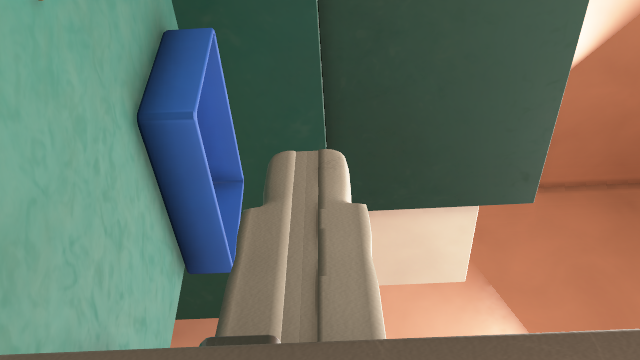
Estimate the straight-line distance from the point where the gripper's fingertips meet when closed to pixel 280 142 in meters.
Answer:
1.012

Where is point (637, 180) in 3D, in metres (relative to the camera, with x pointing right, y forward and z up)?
(1.321, 2.531, -0.002)

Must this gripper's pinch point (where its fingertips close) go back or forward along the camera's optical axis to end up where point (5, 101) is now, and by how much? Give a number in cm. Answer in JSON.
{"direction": "forward", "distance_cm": 25.8}

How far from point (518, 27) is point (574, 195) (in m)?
1.666

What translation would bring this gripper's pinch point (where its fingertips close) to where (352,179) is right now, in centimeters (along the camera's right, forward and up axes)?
(7.1, 112.1, 0.2)

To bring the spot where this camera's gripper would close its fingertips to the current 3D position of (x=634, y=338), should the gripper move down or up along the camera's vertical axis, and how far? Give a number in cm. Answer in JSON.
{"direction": "down", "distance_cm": 1.8}

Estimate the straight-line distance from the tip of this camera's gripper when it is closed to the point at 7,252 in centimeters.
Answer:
33.2

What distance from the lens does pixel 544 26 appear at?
40.87 inches

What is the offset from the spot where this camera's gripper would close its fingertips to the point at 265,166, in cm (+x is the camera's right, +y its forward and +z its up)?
(-10.6, 105.0, 2.8)

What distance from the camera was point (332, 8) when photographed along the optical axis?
1.009 meters

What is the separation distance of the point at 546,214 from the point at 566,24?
154.4cm

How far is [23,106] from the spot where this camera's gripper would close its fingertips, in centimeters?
35.9

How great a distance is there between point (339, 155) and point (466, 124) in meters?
1.073

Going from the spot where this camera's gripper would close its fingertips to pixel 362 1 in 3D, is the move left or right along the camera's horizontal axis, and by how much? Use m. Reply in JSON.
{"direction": "right", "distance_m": 0.073}

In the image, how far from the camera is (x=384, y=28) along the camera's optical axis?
1.036 metres

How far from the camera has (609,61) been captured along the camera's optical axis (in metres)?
2.122

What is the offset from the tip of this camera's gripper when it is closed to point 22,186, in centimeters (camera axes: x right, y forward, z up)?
(-21.2, 27.6, -0.4)

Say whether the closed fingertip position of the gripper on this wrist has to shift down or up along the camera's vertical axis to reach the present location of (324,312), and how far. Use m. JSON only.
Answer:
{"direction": "down", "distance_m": 0.021}

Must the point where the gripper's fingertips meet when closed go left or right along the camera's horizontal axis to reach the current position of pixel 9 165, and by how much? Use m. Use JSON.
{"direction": "left", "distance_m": 0.213}

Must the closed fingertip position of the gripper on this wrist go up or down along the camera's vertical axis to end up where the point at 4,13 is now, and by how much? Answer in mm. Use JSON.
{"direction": "up", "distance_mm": 118}
